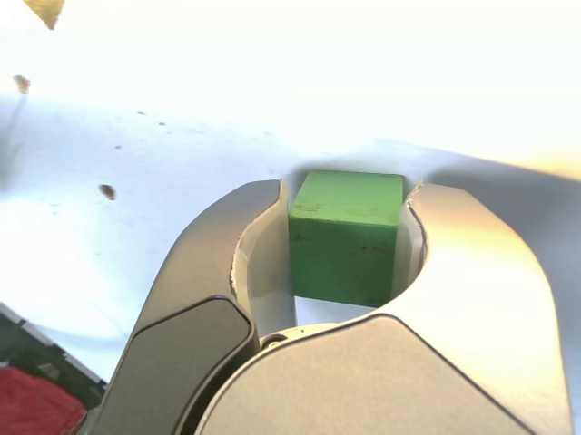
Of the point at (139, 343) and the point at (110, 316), the point at (139, 343) is higher.
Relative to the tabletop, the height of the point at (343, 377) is 4.2 inches.
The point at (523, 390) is 4.1 inches above the tabletop.
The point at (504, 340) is 3.8 inches above the tabletop.
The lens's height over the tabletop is 5.5 inches.
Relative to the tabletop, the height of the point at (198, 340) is 4.1 inches.
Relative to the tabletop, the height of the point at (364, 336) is 3.9 inches.
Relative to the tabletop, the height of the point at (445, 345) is 3.9 inches.
